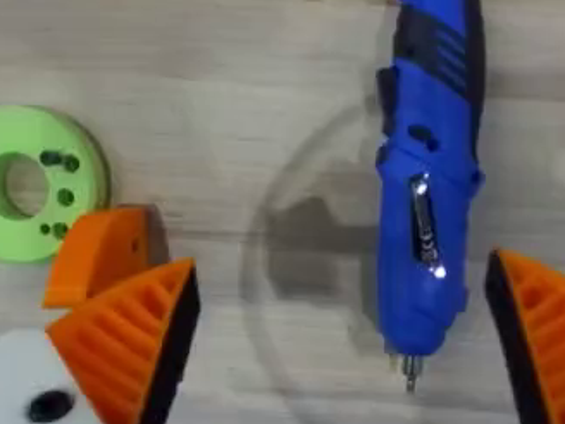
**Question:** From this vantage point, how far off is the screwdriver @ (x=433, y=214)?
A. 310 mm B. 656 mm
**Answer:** A

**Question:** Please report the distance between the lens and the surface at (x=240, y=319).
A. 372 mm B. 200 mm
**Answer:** A

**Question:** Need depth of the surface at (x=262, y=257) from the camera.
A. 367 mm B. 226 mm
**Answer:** A

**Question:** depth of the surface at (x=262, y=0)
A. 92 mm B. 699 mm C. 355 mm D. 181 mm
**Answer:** C

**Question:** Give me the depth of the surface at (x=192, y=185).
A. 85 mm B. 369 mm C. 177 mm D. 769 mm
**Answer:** B

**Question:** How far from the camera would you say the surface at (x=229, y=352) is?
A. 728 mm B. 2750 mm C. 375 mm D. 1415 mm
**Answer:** C

